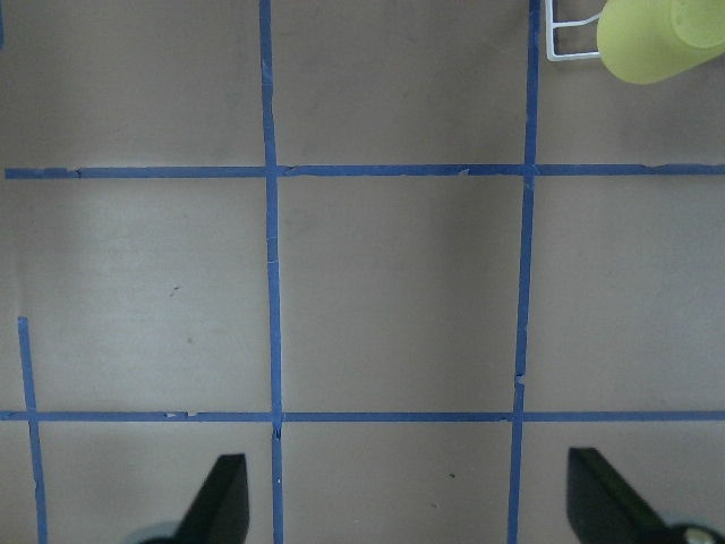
Q: Measure the straight-line distance from the point at column 655, row 248 to the point at column 449, row 502. [cm] Use a full sentence.
A: The point at column 655, row 248 and the point at column 449, row 502 are 32.0 cm apart.
Q: How far away does the point at column 53, row 376 sit from the point where this was shot (cm)? Use a full sentence.
A: Along the camera's viewing axis, the point at column 53, row 376 is 52.0 cm out.
Q: Does the point at column 449, row 502 lie beyond 80 cm of the camera? True or false?
A: false
Q: Camera distance of the point at column 671, row 319 (cm)? Use a full sentence.
A: Seen from the camera, the point at column 671, row 319 lies at a depth of 50.4 cm.
Q: Give me the depth of the point at column 188, row 291. [cm] Use a full sentence.
A: The camera depth at the point at column 188, row 291 is 50.5 cm.
